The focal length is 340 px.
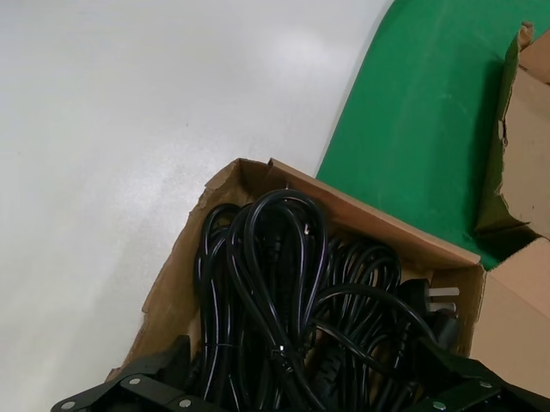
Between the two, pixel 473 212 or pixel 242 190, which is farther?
pixel 473 212

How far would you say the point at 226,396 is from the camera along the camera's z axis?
0.20 metres

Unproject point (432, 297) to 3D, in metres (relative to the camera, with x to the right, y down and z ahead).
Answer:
(0.124, 0.071, 0.267)

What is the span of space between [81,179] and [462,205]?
0.34 metres

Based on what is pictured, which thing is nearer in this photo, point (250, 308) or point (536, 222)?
point (250, 308)

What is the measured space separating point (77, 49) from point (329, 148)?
0.755ft

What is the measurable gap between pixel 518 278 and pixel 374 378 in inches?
5.50

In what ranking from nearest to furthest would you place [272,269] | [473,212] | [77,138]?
[272,269], [77,138], [473,212]

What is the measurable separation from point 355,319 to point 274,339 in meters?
0.09

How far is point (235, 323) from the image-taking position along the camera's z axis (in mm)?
216

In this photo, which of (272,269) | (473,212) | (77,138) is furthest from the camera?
(473,212)

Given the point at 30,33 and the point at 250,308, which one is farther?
the point at 30,33

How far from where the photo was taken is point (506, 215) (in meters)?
0.28

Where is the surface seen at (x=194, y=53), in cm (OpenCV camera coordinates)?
(-7.5, -14.0, 30.4)

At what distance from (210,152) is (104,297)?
13.6 cm

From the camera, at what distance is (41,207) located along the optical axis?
0.24m

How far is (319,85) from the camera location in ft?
1.08

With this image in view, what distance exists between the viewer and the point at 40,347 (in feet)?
0.71

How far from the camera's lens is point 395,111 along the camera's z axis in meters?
0.34

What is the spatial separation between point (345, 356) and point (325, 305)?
3.7 cm

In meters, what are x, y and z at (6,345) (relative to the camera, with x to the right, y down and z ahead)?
(-0.173, 0.088, 0.213)

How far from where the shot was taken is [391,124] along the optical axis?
335mm

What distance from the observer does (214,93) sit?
0.978 ft
